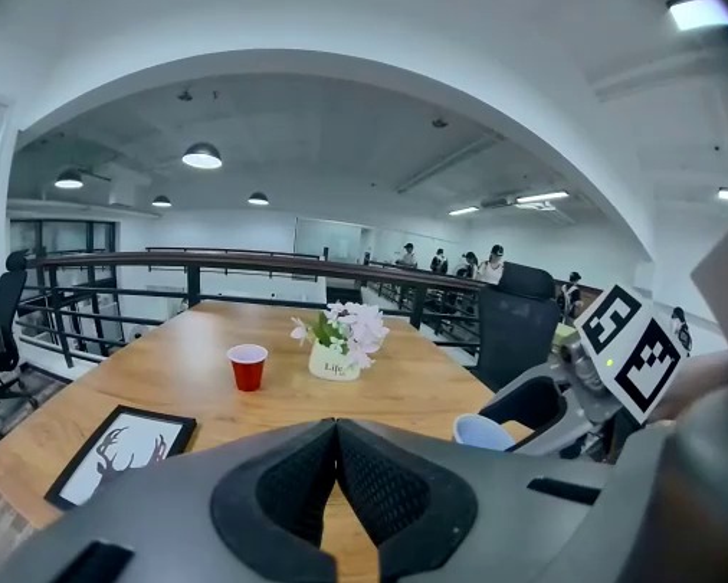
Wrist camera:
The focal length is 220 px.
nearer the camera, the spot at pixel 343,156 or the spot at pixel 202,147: the spot at pixel 202,147
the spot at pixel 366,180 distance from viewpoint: 5.5 meters
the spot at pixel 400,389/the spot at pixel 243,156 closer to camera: the spot at pixel 400,389
